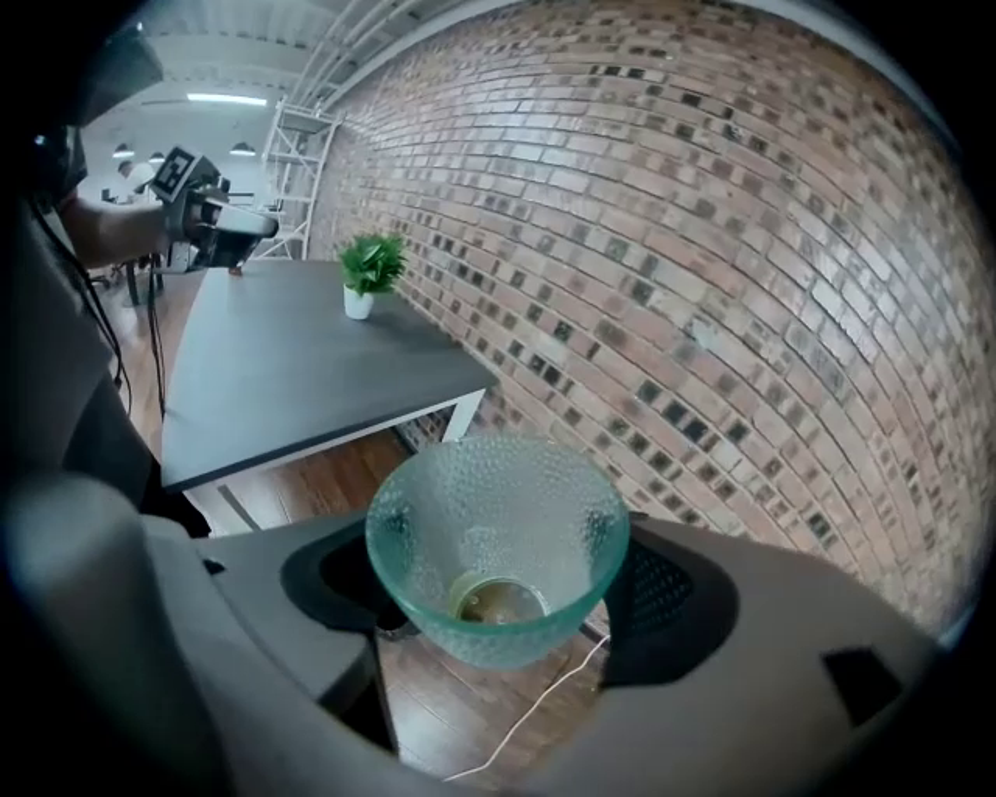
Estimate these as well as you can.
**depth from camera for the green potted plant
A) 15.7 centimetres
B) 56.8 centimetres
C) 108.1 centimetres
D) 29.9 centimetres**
B

